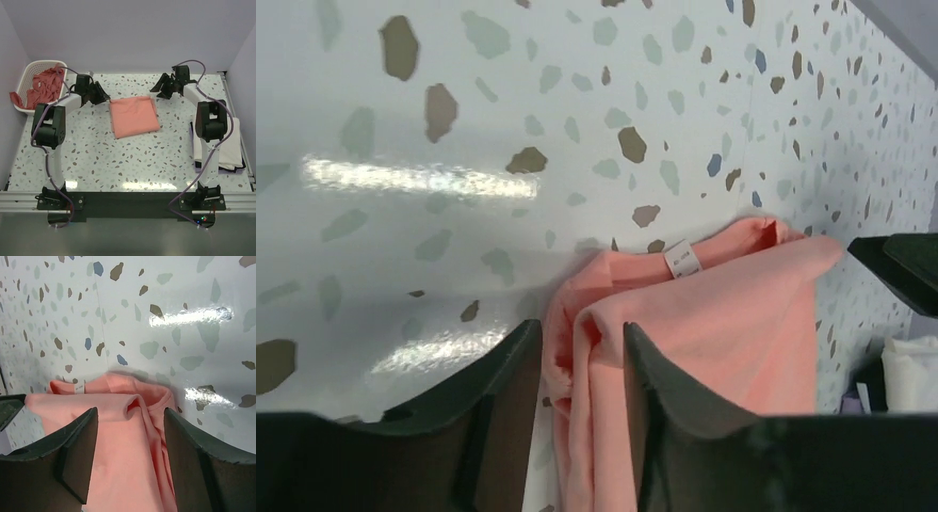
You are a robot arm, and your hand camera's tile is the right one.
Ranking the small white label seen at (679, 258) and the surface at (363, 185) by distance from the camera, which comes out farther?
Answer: The small white label seen at (679, 258)
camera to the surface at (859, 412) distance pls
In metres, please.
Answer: About 0.469 metres
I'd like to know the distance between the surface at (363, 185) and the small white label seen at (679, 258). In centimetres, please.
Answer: About 16.6 centimetres
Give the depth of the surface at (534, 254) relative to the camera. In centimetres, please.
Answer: About 18.7 centimetres
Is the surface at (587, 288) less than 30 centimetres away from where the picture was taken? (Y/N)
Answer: Y
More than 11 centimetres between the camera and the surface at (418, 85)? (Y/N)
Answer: Y
